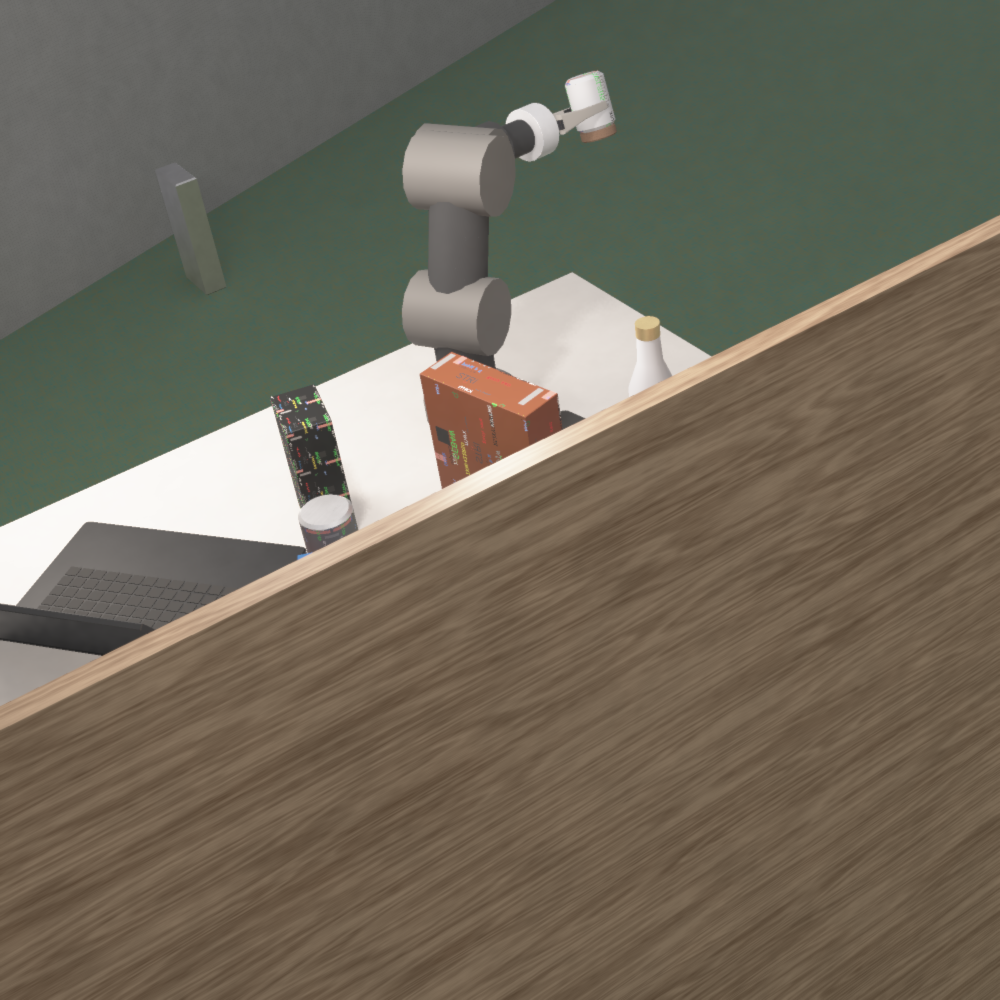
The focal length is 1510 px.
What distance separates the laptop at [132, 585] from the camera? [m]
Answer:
1.90
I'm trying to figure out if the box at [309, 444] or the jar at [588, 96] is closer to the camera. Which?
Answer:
box
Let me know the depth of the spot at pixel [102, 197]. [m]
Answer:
4.50
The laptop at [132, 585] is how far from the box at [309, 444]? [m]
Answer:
0.29
